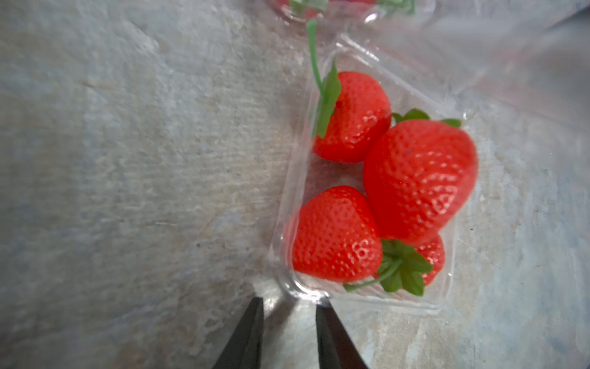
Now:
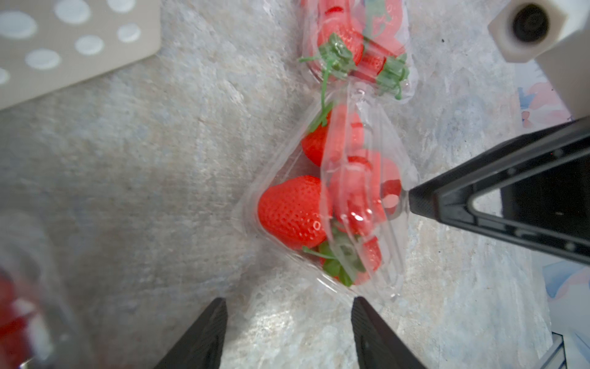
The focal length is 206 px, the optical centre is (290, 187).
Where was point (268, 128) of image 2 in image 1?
[204, 87]
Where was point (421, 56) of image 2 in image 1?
out of view
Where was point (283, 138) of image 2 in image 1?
[230, 99]
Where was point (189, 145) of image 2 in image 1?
[72, 125]
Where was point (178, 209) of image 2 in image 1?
[66, 220]
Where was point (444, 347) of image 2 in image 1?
[481, 346]
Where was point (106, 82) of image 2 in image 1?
out of view
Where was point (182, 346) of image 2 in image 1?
on the gripper
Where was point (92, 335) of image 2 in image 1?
out of view
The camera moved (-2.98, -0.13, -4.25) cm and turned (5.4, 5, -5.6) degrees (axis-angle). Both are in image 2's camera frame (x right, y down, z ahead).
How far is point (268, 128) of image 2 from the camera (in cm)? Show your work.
In image 1: (204, 87)
Lens distortion: small
Corrected for the turn = (204, 87) rotated by (-5.4, -5, 5.6) degrees = (196, 98)
Shift in x = 196 − 268 = -72 px
Pixels from centre = 196 − 290 = -94 px
Depth = (focal length × move right − pixels from centre × move ahead) / shift = (206 × (-2.98) − (-94) × (-4.25)) / (-72) = (-613.88 − 399.5) / (-72) = -1013.38 / (-72) = 14.1 cm
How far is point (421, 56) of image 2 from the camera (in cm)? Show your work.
In image 1: out of view, so can't triangulate
Depth ≈ 25.4 cm
